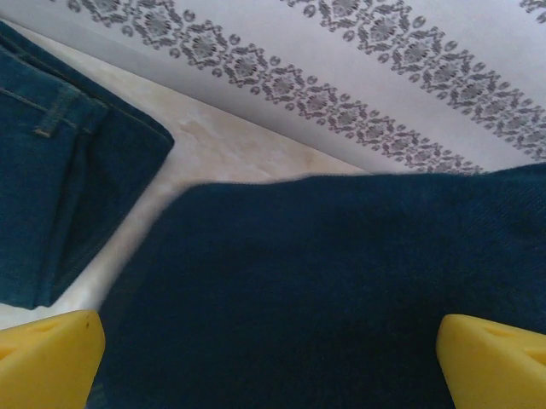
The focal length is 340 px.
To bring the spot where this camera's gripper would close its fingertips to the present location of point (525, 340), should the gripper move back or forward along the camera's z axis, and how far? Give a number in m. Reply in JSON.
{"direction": "back", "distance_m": 0.020}

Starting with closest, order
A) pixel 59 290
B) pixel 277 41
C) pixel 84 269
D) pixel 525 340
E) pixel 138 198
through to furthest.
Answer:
1. pixel 525 340
2. pixel 59 290
3. pixel 84 269
4. pixel 138 198
5. pixel 277 41

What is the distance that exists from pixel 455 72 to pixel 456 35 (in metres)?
0.059

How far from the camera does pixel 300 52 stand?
17.06 inches

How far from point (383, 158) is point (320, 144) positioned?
0.129 m

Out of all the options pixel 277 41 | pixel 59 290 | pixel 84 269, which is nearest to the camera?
pixel 59 290

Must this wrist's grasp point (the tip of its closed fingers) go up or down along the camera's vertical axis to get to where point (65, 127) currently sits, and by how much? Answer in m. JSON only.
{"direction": "up", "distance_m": 0.105}

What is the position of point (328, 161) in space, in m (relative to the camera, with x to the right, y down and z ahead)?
(0.102, -0.078, 0.568)

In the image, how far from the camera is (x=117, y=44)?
424mm

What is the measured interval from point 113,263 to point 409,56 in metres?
0.433

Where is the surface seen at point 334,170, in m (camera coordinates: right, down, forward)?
(0.114, -0.062, 0.567)

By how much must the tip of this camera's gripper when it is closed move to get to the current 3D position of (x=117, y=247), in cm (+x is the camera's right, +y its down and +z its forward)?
(-15.1, 0.6, 24.1)

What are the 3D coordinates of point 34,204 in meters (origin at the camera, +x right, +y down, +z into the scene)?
(-0.183, -0.003, 0.261)

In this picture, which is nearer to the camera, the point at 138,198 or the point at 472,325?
the point at 472,325

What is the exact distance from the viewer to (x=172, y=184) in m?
0.398

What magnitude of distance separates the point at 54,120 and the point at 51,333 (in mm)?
274

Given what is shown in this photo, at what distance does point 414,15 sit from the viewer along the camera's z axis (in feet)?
1.278

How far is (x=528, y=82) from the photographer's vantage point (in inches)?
18.23

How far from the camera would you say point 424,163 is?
2.028 ft

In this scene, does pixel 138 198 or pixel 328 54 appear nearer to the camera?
pixel 138 198

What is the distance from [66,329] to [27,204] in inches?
9.01

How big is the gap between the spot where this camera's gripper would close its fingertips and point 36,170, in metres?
0.266

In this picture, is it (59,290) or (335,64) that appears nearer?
(59,290)

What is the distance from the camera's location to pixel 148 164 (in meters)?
0.366

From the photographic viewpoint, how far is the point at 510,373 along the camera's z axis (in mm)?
68

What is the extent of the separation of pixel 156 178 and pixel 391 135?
386 millimetres

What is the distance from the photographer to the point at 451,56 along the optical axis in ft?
1.422
